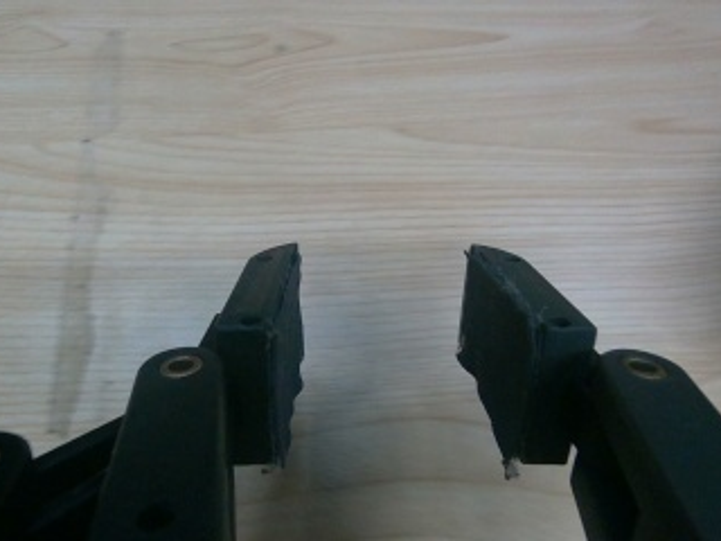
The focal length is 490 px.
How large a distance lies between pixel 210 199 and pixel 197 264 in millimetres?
23

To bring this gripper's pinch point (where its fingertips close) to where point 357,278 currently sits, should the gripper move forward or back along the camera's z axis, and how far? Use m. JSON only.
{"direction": "forward", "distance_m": 0.029}

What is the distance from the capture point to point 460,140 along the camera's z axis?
0.567ft

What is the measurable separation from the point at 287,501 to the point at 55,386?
0.063 metres

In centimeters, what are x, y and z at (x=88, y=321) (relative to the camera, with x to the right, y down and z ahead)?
(-7.1, 1.3, 12.5)

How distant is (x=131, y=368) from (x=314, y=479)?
5.3cm

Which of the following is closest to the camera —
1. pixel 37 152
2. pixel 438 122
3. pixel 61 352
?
pixel 61 352

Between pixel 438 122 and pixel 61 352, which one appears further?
pixel 438 122

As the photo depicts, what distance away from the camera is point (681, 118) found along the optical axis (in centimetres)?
19.2

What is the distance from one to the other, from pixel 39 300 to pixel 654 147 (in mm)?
207

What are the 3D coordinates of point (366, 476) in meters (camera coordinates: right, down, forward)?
(0.001, 0.049, 0.115)

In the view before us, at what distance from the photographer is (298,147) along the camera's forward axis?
16.2cm

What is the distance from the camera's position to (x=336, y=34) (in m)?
0.194

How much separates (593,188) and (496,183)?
34 millimetres

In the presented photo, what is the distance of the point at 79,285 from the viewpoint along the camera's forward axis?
12.9 cm

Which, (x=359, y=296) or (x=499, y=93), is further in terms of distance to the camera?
(x=499, y=93)

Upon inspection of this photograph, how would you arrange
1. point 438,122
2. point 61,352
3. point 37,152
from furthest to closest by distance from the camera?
point 438,122
point 37,152
point 61,352

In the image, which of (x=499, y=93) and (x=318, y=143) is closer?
(x=318, y=143)

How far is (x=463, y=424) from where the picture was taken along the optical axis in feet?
0.407

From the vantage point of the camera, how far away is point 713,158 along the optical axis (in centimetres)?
18.3

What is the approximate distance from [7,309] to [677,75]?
254 mm

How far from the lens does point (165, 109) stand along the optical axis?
0.539 ft

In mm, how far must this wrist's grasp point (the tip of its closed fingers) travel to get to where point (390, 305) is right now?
28

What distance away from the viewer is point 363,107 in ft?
0.575

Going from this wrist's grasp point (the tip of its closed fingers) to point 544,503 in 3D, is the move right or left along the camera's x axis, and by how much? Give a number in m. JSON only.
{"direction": "right", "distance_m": 0.039}

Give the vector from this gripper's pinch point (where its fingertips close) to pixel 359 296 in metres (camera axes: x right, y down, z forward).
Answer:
(-0.005, 0.005, 0.026)

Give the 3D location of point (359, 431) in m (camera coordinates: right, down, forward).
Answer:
(0.000, 0.040, 0.120)
